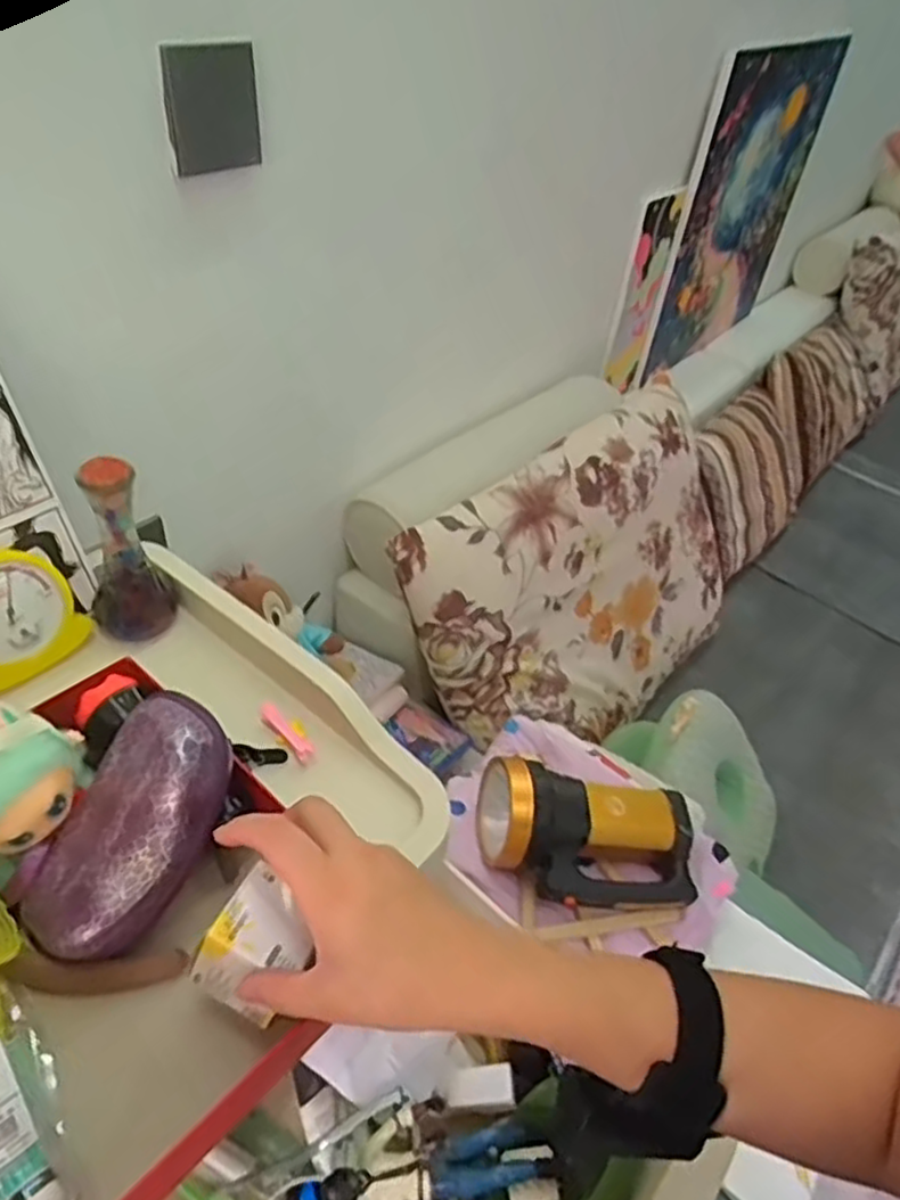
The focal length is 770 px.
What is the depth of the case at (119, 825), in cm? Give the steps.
Opposite edges: (212, 715), (52, 958)
Actual size ~ 16.6 cm
Size in pixels = sqrt((212 - 52)**2 + (958 - 715)**2) = 291 px
Depth = focal length * actual size / size in pixels = 770 * 16.6 / 291 = 43.9 cm
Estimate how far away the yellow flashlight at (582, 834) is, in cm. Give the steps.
Opposite edges: (475, 817), (689, 863)
Actual size ~ 20.0 cm
Size in pixels = sqrt((689 - 475)**2 + (863 - 817)**2) = 219 px
Depth = focal length * actual size / size in pixels = 770 * 20.0 / 219 = 70.3 cm
